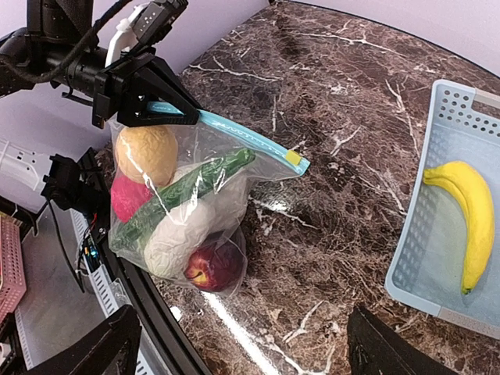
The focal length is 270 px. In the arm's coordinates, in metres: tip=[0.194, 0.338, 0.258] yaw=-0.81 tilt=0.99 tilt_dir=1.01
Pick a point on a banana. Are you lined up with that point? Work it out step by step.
Banana: pixel (457, 177)
Going straight down, the gripper lands at: (314, 319)
Gap right in the image ~ 0.200 m
Gap up in the image ~ 0.130 m
Image right, in the arm's axes = (cos(yaw), sin(yaw)) = (cos(-0.81), sin(-0.81)) = (0.689, -0.724)
Image up, in the arm's axes = (-sin(yaw), cos(yaw)) = (0.724, 0.689)
Move = gap right * image right + gap up * image up = 0.200 * (0.689, -0.724) + 0.130 * (0.724, 0.689) = (0.232, -0.055) m
New position = tip + move = (0.194, 0.338) + (0.232, -0.055) = (0.426, 0.283) m
Distance to move = sqrt(0.232**2 + (-0.055)**2) = 0.238 m
Lined up (within 0.02 m)? 0.238 >= 0.02, so no
